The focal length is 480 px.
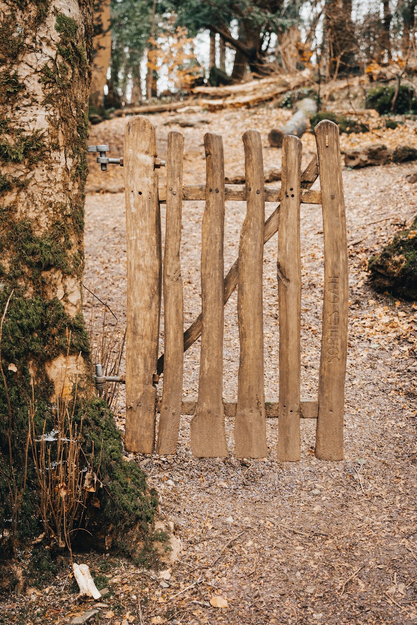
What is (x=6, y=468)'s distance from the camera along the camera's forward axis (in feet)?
7.32

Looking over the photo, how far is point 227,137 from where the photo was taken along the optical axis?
1206 centimetres

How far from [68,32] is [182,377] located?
6.11 ft

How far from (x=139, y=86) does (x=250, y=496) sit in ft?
60.3

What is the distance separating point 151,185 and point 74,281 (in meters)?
0.69

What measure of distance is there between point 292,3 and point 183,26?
3715 millimetres

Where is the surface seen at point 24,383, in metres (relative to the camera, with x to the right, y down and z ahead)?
(-0.88, 0.34, 2.31)

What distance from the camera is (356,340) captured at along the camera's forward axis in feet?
15.6

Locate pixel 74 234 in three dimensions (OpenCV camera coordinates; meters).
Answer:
(-0.69, -0.40, 2.46)

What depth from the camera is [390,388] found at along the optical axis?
4094mm

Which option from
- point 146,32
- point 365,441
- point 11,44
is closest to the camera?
point 11,44

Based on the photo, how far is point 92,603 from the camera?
7.12ft

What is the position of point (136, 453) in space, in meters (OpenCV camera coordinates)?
(-0.46, 0.91, 3.09)

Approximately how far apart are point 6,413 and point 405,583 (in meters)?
2.11

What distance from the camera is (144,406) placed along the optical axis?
2750 millimetres

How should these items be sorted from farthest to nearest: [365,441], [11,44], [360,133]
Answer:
[360,133] > [365,441] > [11,44]

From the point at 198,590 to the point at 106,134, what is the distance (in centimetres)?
1182

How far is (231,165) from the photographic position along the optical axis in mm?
10117

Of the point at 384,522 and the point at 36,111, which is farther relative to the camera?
the point at 384,522

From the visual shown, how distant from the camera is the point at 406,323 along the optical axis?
15.6 ft

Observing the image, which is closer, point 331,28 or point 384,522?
point 384,522

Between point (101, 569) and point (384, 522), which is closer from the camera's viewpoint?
point (101, 569)

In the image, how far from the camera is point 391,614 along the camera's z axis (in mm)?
2211
